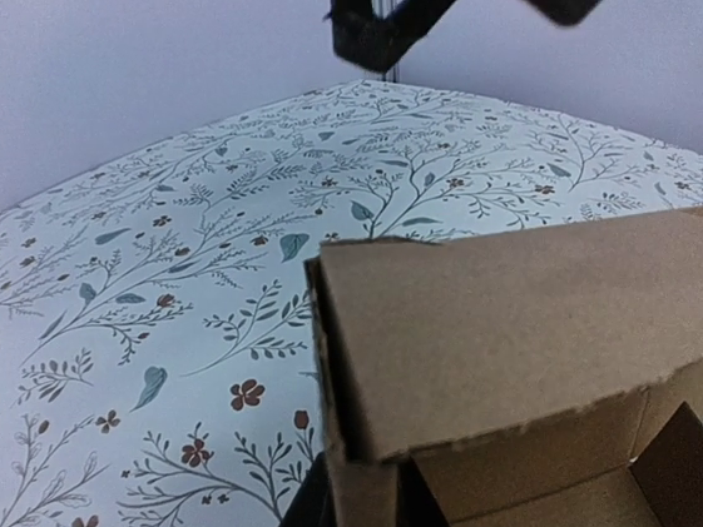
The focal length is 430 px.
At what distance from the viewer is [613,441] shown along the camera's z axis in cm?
13.1

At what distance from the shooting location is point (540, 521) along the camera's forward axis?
12.1 cm

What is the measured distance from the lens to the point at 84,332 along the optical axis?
21.8 centimetres

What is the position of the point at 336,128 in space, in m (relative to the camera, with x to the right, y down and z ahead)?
(-0.018, -0.159, 0.486)

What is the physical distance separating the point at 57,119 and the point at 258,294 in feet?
1.27

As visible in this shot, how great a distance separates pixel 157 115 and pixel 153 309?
1.225ft

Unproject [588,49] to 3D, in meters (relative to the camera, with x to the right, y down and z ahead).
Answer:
(0.335, -0.303, 0.490)

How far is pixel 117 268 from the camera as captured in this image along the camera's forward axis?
0.893 ft

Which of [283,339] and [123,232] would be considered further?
[123,232]

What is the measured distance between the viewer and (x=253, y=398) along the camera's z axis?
179 mm

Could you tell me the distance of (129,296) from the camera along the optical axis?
24.5 cm

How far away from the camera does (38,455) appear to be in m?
0.15

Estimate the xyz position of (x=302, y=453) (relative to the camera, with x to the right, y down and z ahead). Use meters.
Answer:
(-0.019, 0.074, 0.155)

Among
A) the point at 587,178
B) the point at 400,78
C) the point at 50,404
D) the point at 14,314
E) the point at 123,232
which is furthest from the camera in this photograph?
the point at 400,78

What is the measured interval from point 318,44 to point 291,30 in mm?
63

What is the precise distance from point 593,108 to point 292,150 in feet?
1.43

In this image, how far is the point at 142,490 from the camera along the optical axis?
0.460ft

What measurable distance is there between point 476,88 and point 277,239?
528mm

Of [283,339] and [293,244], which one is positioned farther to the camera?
[293,244]

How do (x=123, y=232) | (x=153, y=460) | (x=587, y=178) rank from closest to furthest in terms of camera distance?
(x=153, y=460), (x=123, y=232), (x=587, y=178)

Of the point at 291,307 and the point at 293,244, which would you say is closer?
the point at 291,307

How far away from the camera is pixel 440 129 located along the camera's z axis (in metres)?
0.46

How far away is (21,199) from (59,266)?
224mm
